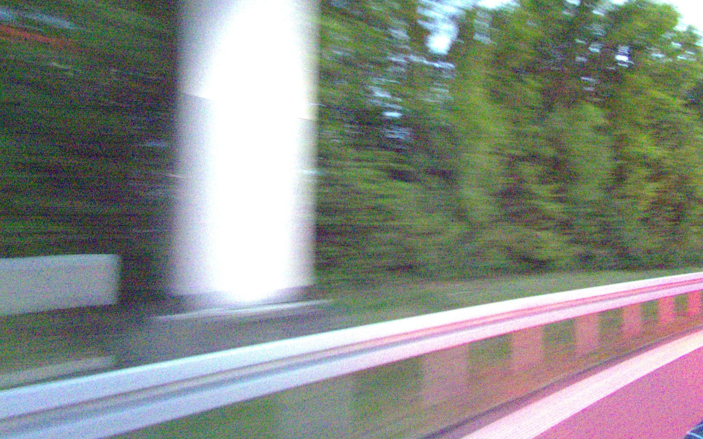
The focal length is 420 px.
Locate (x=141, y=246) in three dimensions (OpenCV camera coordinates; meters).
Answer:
(-2.92, 0.37, 5.93)

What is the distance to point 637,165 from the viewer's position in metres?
16.2

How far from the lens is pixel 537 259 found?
11.8 m

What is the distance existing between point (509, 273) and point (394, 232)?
4.26 metres

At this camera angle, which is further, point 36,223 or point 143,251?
point 143,251

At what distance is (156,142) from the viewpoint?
5.41 meters

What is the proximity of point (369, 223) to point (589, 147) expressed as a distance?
1007cm

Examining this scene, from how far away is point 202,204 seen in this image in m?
4.07

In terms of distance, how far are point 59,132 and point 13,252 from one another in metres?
1.78

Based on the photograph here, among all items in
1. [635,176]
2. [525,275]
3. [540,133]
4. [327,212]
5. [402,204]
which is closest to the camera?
[327,212]

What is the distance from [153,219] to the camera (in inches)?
217

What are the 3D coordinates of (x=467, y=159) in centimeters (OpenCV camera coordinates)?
(281, -139, 1006)

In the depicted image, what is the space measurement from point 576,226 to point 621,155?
3.61 metres

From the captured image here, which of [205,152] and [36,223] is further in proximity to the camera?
[36,223]

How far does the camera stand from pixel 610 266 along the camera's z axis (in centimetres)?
1466

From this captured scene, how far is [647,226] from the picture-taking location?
610 inches

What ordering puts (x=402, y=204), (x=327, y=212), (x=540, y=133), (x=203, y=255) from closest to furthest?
1. (x=203, y=255)
2. (x=327, y=212)
3. (x=402, y=204)
4. (x=540, y=133)

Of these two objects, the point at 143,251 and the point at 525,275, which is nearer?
the point at 143,251

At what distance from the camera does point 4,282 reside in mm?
4764

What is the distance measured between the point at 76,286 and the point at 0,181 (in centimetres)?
146

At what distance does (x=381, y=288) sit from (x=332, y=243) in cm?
126

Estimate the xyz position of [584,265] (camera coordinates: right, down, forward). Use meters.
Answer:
(7.69, 1.48, 13.66)

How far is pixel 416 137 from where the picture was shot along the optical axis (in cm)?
946
